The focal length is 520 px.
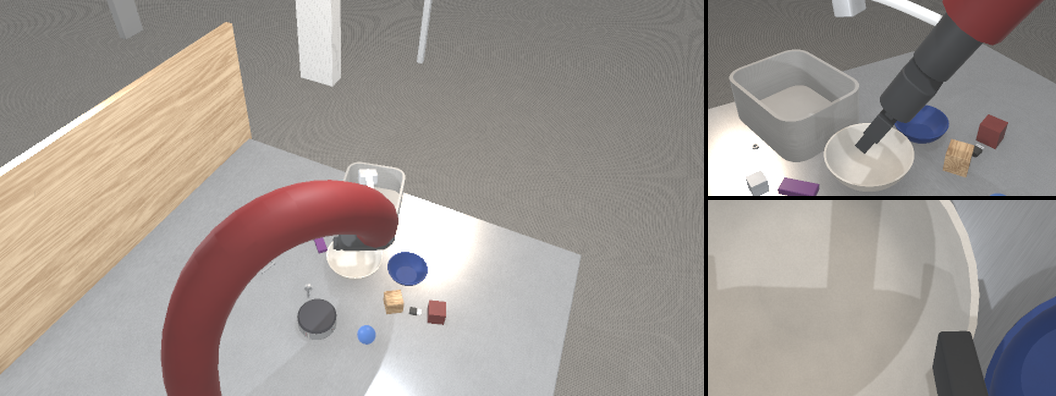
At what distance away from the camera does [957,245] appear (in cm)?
19.9

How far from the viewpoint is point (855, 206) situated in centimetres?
22.7

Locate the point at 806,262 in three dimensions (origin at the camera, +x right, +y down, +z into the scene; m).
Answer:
(-0.035, -0.016, 0.236)

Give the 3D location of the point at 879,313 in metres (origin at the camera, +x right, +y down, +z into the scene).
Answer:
(-0.001, 0.007, 0.241)

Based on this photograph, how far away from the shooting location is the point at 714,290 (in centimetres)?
23.1

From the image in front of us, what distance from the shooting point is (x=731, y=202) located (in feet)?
0.71

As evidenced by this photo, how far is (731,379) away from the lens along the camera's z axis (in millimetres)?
228

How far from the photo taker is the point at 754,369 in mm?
236

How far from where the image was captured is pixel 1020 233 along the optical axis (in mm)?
239

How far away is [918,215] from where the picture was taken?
0.21 meters

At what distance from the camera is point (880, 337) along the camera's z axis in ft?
0.79
